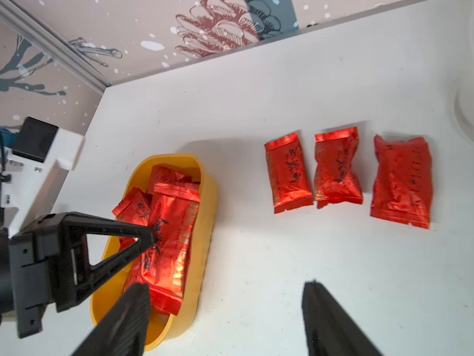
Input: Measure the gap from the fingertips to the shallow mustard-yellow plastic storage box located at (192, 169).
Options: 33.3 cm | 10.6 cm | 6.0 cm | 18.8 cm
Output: 33.3 cm
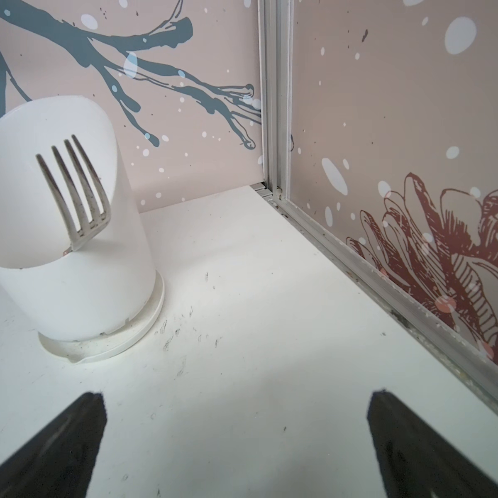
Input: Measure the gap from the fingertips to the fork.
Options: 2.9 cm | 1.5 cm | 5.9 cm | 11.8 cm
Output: 11.8 cm
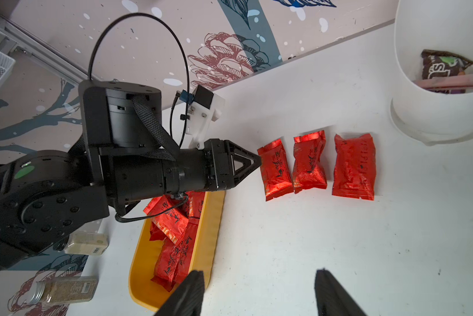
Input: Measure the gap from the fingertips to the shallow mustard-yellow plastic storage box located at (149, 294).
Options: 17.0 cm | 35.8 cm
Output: 35.8 cm
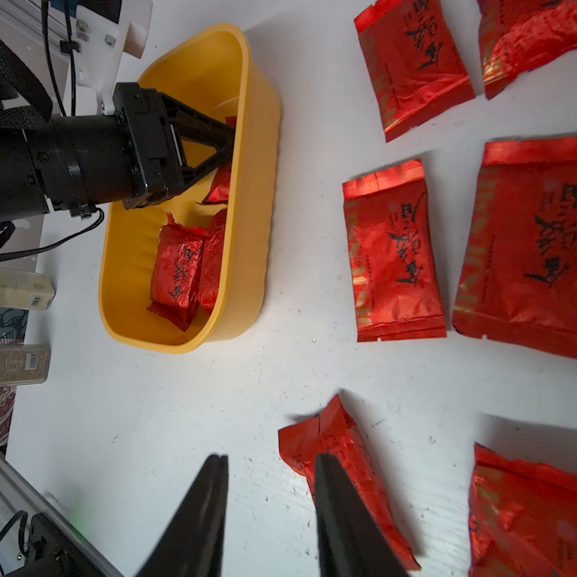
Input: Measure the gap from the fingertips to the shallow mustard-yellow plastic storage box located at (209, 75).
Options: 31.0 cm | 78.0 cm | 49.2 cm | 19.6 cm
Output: 31.0 cm
